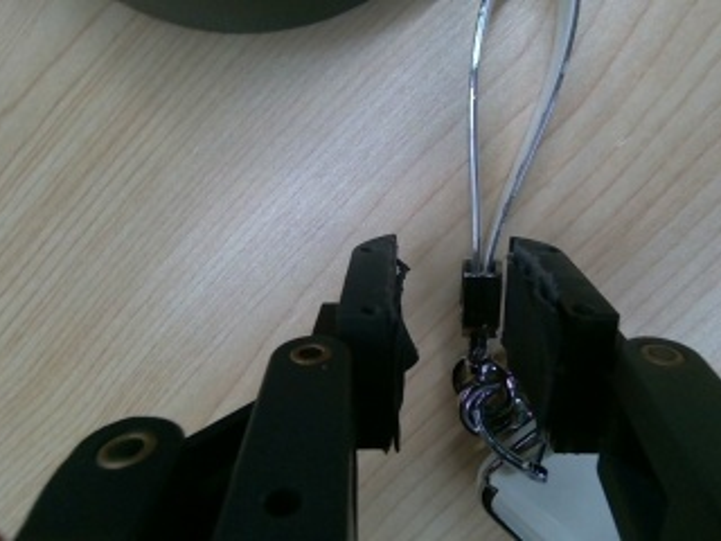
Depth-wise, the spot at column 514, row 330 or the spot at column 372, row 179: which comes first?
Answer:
the spot at column 514, row 330
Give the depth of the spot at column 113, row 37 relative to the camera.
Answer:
13.4 cm
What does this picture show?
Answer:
It shows a black gripper with its jaws open around a thin grey strap that ends in a metal clasp, on a pale wood-grain surface.
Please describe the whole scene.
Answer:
Two dark gripper jaws are open over a light wood-grain surface, on either side of a grey lanyard strap with a small dark clamp. Below the clamp, a shiny metal clasp leads to a pale object partly hidden behind the right jaw. Part of a dark, rounded object shows at the top edge.
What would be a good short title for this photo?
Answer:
Gripper reaching for a lanyard
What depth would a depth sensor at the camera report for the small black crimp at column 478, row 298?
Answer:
9.9 cm
